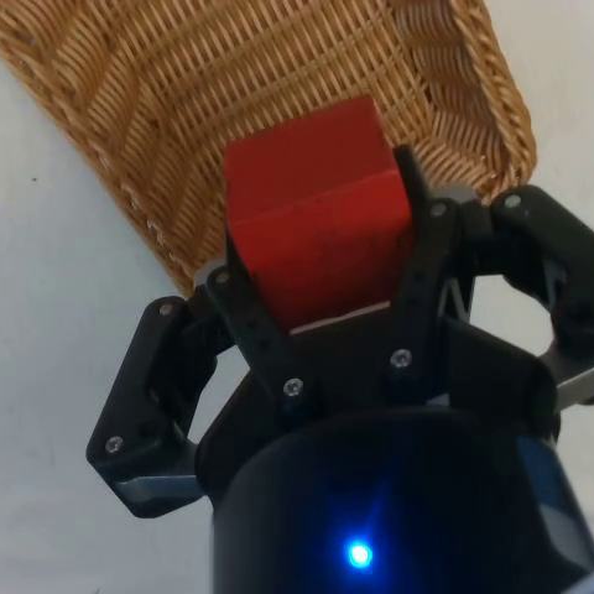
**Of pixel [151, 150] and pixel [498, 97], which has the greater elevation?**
Pixel [498, 97]

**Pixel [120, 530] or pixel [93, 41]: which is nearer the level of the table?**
Pixel [120, 530]

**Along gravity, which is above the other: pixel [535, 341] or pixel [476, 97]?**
Pixel [476, 97]

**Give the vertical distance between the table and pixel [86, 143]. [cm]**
Roughly 5.8 centimeters

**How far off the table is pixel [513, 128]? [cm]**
Roughly 6.1 centimeters

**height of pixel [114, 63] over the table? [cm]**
Roughly 1.7 centimeters

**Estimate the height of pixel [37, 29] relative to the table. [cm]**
Roughly 4.7 centimeters

